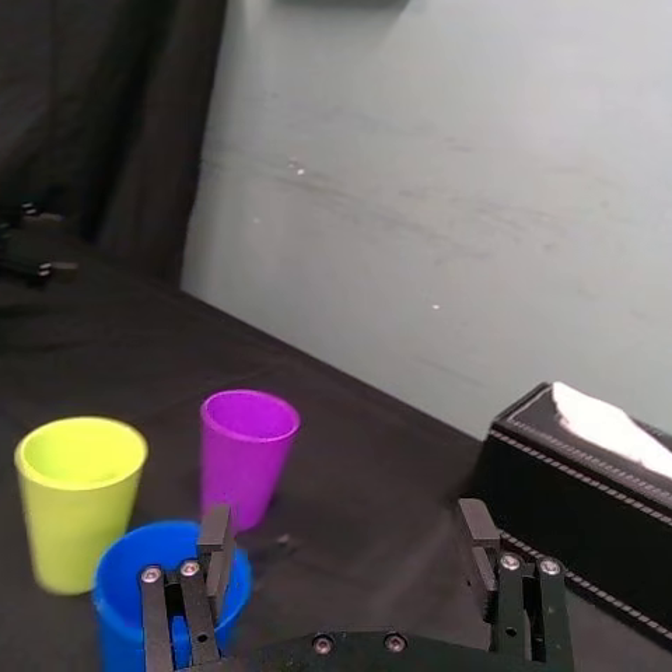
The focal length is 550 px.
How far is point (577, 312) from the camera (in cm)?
72.7
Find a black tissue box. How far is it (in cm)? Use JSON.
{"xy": [611, 503], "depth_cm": 36.2}
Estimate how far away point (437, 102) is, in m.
0.798
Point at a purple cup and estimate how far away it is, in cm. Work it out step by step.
Position in the image: (245, 450)
Edges: (202, 442), (280, 473)
Span in the image = sqrt((280 - 202)**2 + (473 - 442)**2) = 84 px
True span ~ 5.7 cm
Depth = focal length * true span / span in the image = 550 * 5.7 / 84 = 37.3 cm
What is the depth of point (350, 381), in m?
0.636
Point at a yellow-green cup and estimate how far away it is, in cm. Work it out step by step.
Position in the image: (81, 492)
Edges: (24, 515), (136, 495)
Span in the image = sqrt((136 - 24)**2 + (515 - 495)**2) = 114 px
True span ~ 5.6 cm
Depth = focal length * true span / span in the image = 550 * 5.6 / 114 = 27.0 cm
